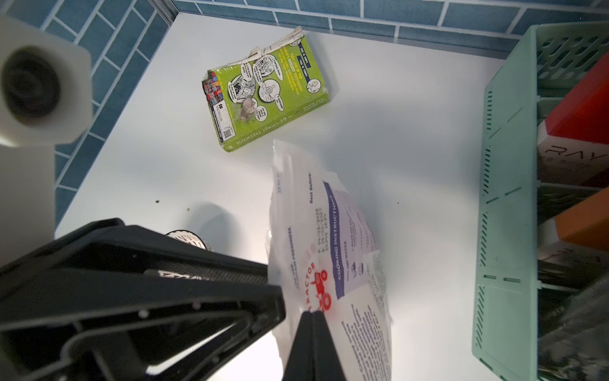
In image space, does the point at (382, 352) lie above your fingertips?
No.
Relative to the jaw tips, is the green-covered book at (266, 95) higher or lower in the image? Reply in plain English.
In the image, the green-covered book at (266, 95) appears higher than the jaw tips.
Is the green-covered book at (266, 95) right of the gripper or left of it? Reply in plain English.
Confirmed: left.
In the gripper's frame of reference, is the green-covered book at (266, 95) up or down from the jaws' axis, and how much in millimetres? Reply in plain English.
71 mm up in the wrist view.
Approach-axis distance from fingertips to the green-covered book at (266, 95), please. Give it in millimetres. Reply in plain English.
It's 314 mm.
